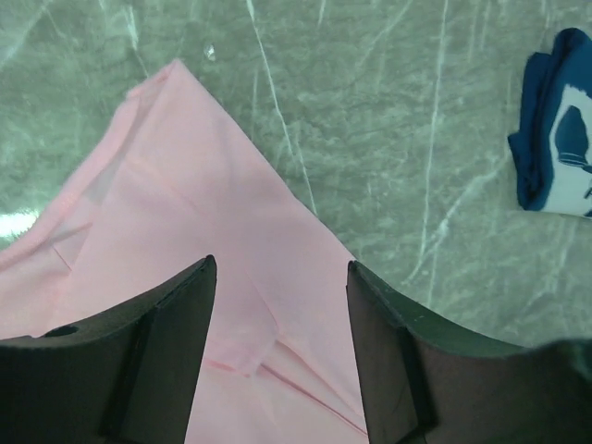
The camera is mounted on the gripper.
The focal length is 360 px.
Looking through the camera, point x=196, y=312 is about 12 cm away.
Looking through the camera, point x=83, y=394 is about 6 cm away.
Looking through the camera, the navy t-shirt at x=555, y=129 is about 43 cm away.
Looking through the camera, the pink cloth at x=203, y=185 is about 30 cm away.
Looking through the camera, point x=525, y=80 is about 44 cm away.
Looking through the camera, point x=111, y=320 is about 8 cm away.
